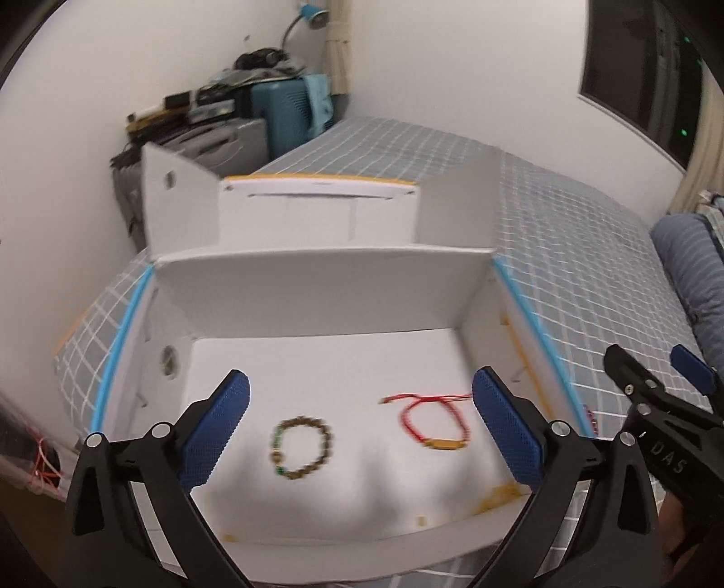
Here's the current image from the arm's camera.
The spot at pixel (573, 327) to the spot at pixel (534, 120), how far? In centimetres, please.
About 94.4 cm.

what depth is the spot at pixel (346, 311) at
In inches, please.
The spot at pixel (346, 311) sits about 11.3 in away.

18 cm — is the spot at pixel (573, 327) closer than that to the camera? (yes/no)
No

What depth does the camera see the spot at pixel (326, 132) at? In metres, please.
0.903 m or so.

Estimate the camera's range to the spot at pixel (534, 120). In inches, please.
The depth is 31.1 in.

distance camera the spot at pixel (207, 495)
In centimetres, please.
The spot at pixel (207, 495) sits about 17.5 cm away.

